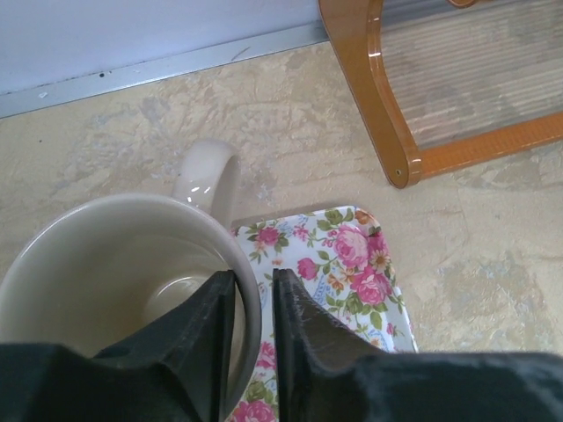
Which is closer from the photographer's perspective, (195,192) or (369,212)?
(195,192)

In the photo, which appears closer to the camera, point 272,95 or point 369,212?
point 369,212

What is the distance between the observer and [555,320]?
276 millimetres

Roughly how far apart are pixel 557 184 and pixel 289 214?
218mm

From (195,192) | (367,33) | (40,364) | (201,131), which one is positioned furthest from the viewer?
(201,131)

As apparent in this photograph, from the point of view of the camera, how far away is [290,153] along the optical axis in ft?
0.986

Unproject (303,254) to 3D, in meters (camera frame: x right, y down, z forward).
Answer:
(0.016, 0.032, 0.275)

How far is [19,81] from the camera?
1.030 feet

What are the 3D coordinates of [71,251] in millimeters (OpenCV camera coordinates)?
(-80, 16, 142)

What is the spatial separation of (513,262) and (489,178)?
0.222 ft

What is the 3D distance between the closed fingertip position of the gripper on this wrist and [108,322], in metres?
0.073

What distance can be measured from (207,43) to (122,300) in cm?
24.3

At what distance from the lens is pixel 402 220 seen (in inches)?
11.44

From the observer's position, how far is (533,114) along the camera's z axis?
0.322 meters

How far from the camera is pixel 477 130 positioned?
314 mm

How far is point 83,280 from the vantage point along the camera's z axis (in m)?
0.152

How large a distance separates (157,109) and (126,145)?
0.127 feet

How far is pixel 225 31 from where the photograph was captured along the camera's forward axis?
0.324m

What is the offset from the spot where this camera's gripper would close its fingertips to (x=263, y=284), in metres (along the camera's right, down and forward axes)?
(-0.003, 0.026, 0.120)

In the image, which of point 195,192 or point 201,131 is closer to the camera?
point 195,192

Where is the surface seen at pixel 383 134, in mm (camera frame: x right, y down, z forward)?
(76, -57, 283)

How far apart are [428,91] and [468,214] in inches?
4.29

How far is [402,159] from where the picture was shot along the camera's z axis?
0.267 meters

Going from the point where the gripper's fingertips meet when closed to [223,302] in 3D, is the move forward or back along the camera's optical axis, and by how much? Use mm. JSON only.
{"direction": "back", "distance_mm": 42}

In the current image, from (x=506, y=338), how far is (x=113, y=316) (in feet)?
0.860

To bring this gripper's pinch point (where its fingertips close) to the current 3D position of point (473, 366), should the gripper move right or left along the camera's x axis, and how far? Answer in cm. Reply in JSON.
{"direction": "right", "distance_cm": 2.7}

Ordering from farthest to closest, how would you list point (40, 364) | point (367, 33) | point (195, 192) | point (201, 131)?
point (201, 131), point (367, 33), point (195, 192), point (40, 364)
